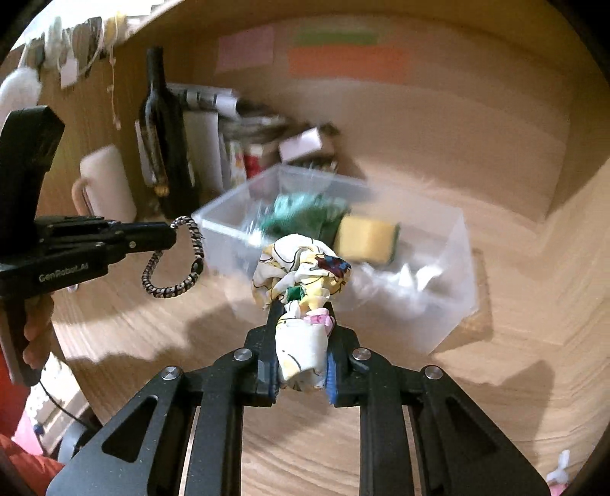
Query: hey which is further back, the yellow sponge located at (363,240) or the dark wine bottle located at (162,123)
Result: The dark wine bottle.
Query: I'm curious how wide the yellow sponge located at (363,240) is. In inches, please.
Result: 1.3 in.
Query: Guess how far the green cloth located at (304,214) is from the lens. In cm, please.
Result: 19.4 cm.
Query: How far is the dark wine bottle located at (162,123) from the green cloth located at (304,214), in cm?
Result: 26.4 cm.
